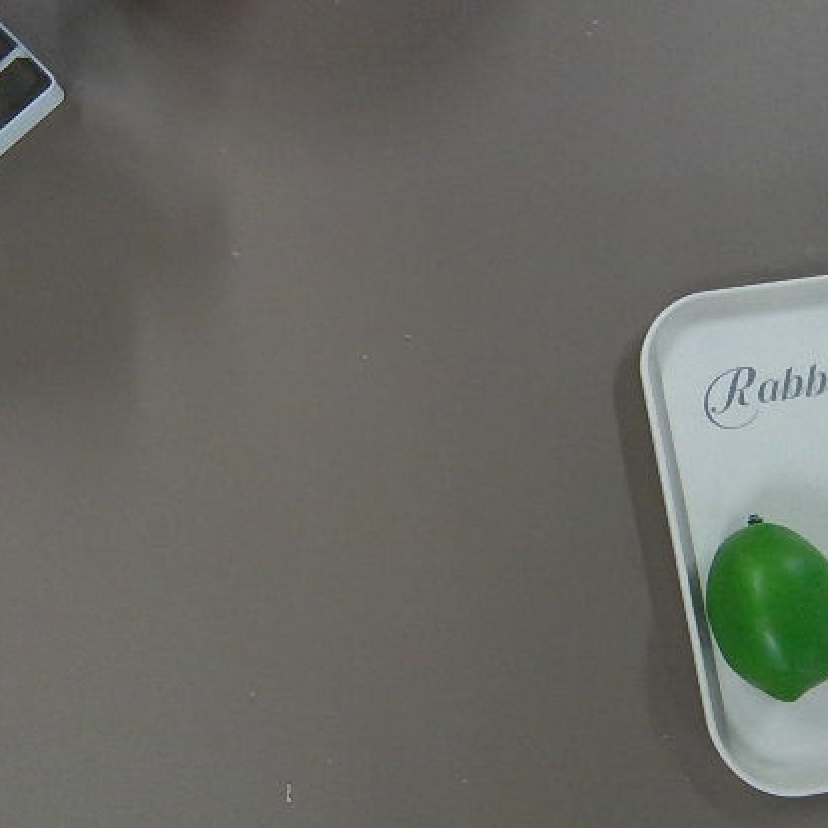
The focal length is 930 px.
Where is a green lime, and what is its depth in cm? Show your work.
Position in the image: (775, 593)
Endpoints: (726, 659), (826, 559)
Size in pixels = sqrt((826 - 726)^2 + (659 - 559)^2) = 141 px
Actual size: about 5.8 cm
Depth = focal length * actual size / size in pixels = 930 * 5.8 / 141 = 38.3 cm
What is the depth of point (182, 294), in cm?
43.6
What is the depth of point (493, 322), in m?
0.435
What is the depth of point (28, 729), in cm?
40.4
